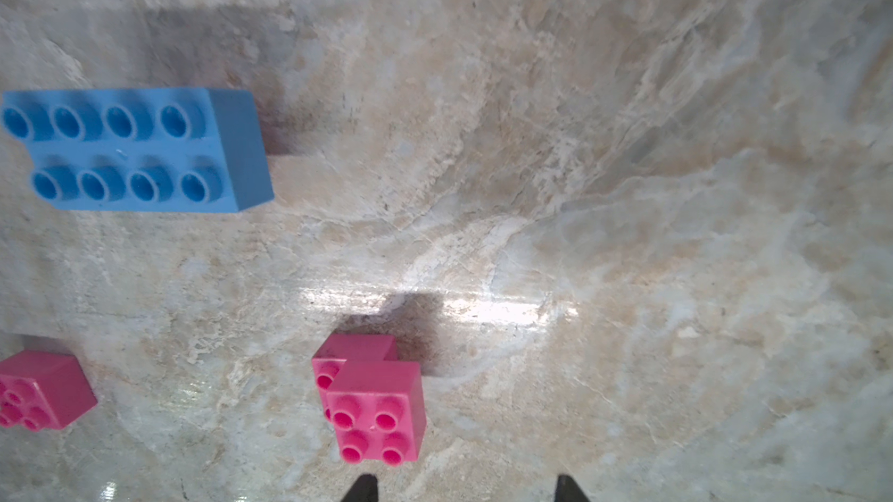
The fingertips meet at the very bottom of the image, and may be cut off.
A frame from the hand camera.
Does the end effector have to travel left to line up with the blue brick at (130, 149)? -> yes
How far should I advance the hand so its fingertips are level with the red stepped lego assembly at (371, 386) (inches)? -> 1.6 in
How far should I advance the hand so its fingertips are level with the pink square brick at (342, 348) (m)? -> 0.066 m
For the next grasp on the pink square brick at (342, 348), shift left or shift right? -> left
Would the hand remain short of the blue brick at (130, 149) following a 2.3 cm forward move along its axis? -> yes
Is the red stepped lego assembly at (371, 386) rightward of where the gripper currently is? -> no
